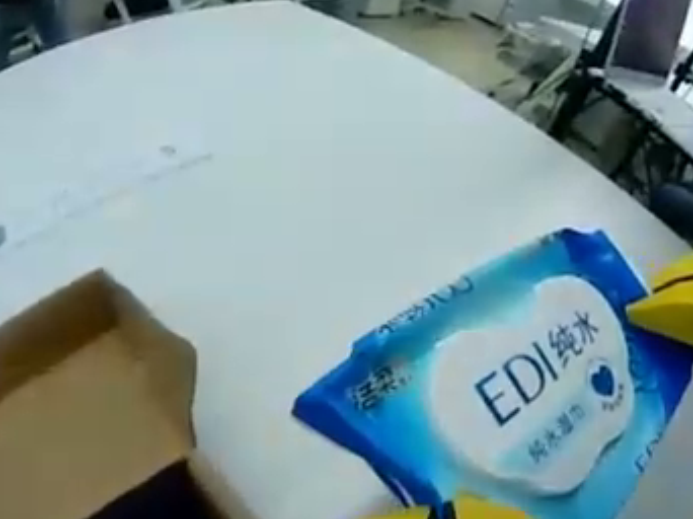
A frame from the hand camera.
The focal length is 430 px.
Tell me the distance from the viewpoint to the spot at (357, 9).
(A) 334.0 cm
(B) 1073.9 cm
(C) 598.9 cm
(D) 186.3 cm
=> A
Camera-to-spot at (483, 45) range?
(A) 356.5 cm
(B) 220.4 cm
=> A
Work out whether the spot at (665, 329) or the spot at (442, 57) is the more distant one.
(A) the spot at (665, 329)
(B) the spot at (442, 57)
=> B
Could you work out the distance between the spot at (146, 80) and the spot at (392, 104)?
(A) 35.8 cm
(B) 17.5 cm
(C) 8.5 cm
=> A
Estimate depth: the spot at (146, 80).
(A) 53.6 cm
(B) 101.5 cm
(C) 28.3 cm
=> A
